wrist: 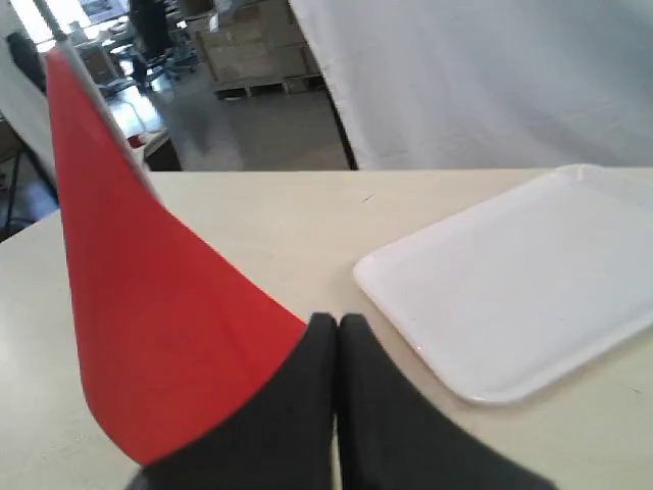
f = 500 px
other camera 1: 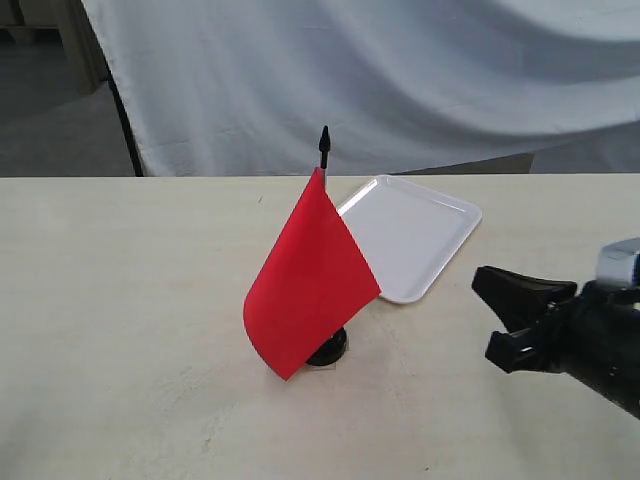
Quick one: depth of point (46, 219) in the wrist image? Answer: 79.9 centimetres
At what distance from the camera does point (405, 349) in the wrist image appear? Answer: 34.0 centimetres
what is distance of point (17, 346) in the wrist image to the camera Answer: 50.3 centimetres
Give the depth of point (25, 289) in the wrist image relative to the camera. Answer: 61.0 centimetres
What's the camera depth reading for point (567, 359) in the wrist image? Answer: 29.2 centimetres
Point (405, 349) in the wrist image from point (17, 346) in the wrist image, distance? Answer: 39.6 centimetres
